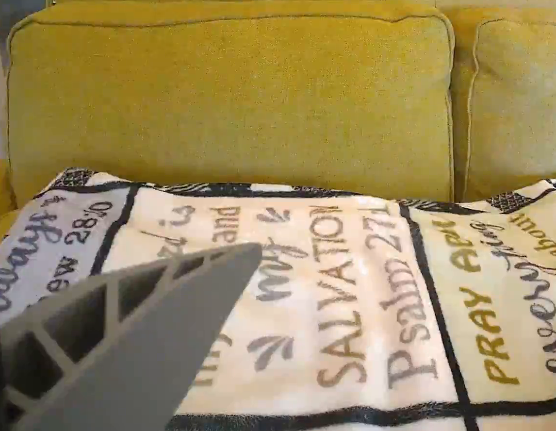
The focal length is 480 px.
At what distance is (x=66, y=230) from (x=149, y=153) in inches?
7.33

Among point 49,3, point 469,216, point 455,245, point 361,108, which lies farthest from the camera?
point 49,3

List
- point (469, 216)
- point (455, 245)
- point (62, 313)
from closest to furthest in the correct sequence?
point (62, 313) → point (455, 245) → point (469, 216)

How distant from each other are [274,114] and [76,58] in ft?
0.94

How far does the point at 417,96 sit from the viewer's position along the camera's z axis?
0.63 metres

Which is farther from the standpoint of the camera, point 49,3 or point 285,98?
point 49,3

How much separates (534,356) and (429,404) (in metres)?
0.10

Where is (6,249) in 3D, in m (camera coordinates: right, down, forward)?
(-0.256, 0.036, 0.477)

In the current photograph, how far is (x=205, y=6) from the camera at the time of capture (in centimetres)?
67.6

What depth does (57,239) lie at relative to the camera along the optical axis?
1.584 feet

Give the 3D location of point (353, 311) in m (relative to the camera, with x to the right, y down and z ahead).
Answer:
(0.058, 0.080, 0.391)

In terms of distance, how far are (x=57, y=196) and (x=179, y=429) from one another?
33.1 centimetres

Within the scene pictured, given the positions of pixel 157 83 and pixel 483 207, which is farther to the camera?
pixel 157 83

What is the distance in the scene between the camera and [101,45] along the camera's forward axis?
2.165 feet

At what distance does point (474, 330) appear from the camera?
1.232 ft

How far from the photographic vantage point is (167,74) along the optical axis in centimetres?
64.1

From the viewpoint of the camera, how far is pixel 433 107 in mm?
641

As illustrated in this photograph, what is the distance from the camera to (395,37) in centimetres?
61.5

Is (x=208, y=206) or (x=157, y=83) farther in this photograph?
(x=157, y=83)

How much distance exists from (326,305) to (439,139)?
363 millimetres

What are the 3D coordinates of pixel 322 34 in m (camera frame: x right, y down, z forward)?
(0.052, -0.241, 0.620)

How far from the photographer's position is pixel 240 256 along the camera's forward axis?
0.356 ft

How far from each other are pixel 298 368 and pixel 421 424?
0.09 meters
